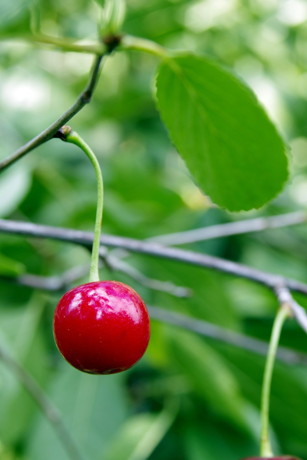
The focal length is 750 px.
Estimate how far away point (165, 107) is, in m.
0.170
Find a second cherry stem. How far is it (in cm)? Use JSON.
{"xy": [268, 379], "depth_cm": 17.2}
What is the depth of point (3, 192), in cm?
26.1
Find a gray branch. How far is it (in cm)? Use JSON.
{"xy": [142, 277], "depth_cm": 20.8}
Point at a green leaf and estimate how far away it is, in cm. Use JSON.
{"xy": [221, 132], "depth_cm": 17.1}
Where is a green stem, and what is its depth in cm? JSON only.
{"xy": [99, 210], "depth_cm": 14.2}
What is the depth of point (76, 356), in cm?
13.8
